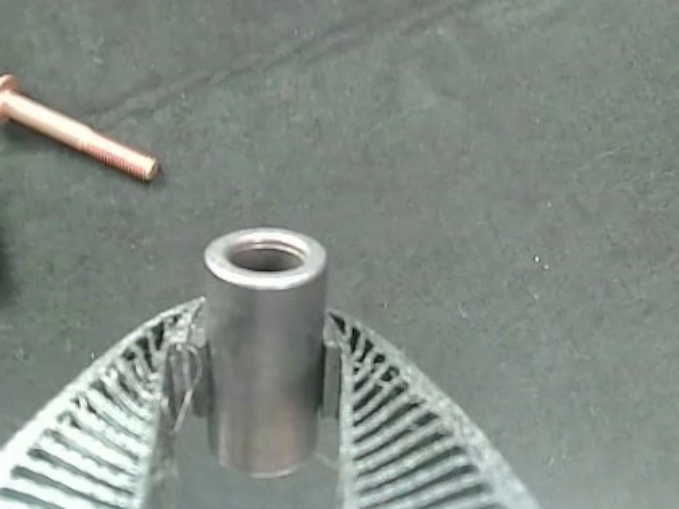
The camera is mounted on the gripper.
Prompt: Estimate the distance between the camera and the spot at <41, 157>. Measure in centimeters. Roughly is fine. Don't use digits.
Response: twenty-eight centimetres

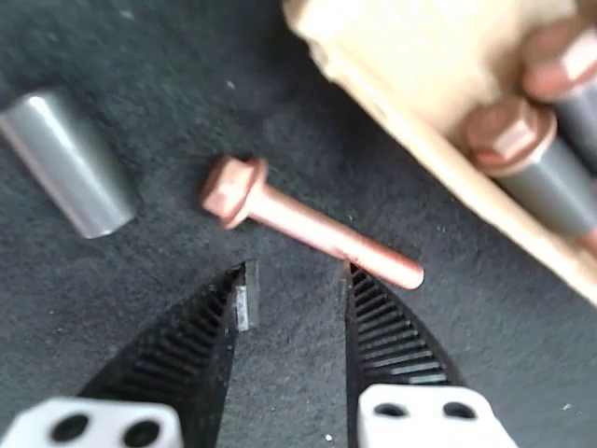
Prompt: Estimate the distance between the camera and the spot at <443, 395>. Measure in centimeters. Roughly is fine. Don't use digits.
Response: eight centimetres

